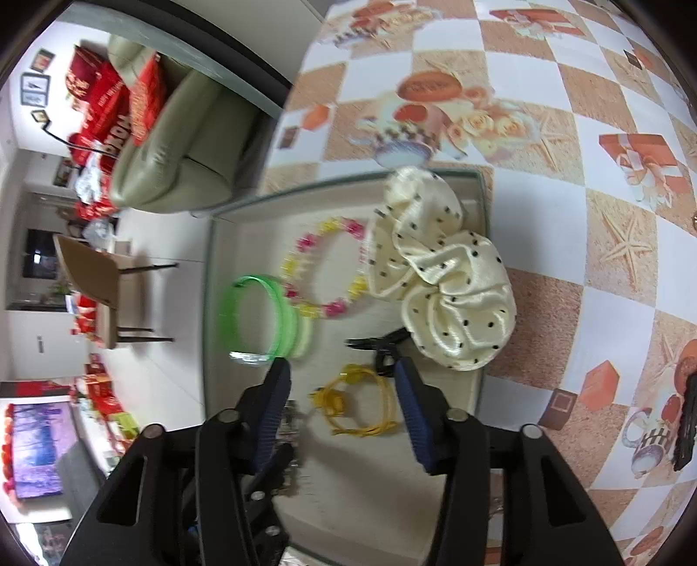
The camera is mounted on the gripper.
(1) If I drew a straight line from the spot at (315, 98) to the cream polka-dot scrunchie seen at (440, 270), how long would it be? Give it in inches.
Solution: 8.5 inches
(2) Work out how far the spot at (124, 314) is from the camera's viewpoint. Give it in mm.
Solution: 1473 millimetres
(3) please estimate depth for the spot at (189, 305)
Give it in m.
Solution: 1.260 metres
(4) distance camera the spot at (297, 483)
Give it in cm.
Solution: 19.1 centimetres
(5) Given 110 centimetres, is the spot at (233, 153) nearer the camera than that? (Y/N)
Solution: Y
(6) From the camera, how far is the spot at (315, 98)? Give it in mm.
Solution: 205 millimetres
